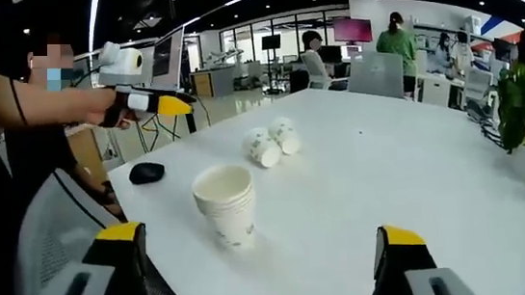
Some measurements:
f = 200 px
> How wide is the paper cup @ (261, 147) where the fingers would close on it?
roughly 2.3 inches
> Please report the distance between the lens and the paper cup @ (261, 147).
roughly 17.2 inches
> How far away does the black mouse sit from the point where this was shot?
roughly 17.0 inches
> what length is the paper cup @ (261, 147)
roughly 3.7 inches
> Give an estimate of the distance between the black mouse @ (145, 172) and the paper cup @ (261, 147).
roughly 11.3 inches
